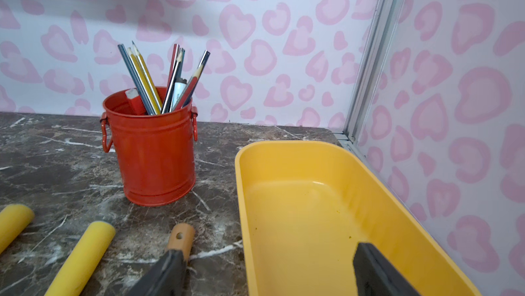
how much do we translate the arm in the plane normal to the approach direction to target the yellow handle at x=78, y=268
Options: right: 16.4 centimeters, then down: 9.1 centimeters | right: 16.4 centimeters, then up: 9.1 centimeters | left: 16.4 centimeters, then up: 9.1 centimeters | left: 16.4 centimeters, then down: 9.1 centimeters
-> left: 16.4 centimeters, then down: 9.1 centimeters
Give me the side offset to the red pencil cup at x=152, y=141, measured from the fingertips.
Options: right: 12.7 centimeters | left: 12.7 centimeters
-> left: 12.7 centimeters
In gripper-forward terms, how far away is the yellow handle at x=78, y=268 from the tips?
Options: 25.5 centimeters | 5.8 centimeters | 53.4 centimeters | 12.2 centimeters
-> 5.8 centimeters
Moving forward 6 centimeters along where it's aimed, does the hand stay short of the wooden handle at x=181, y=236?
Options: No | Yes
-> Yes
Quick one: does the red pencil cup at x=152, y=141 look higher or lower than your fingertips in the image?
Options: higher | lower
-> higher
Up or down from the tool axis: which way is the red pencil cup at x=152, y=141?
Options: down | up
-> down
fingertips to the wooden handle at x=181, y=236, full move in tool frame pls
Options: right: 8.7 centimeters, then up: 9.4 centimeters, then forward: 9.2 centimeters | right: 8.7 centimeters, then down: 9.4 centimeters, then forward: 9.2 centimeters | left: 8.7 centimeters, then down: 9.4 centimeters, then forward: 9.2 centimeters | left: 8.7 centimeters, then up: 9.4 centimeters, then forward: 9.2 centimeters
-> left: 8.7 centimeters, then down: 9.4 centimeters, then forward: 9.2 centimeters
